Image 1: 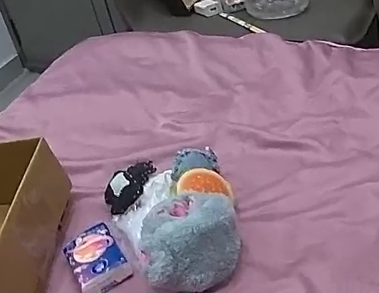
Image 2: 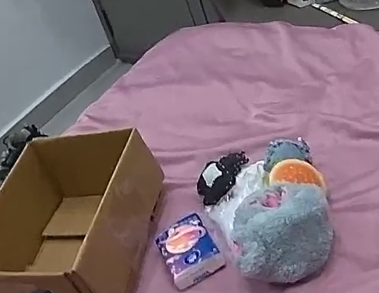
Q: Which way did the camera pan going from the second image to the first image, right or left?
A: right
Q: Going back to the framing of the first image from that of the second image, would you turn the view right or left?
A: right
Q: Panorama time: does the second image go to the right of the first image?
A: no
